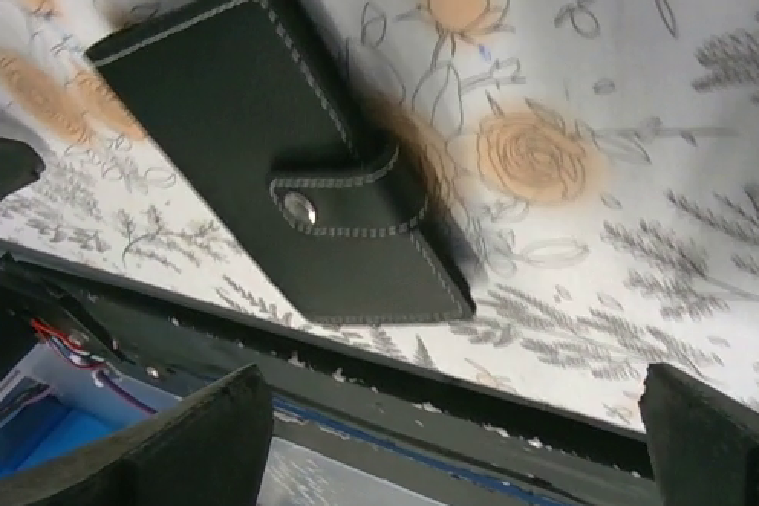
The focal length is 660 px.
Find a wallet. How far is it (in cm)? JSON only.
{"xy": [222, 74], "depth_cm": 15.3}
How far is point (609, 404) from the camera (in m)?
0.219
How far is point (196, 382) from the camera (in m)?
0.429
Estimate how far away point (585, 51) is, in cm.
12.2
